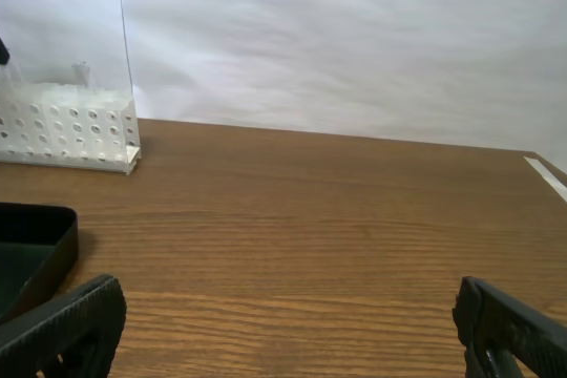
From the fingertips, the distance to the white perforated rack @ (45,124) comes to 44.4 centimetres.
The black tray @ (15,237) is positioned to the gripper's left.
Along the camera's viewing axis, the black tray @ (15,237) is 32.1 centimetres out.
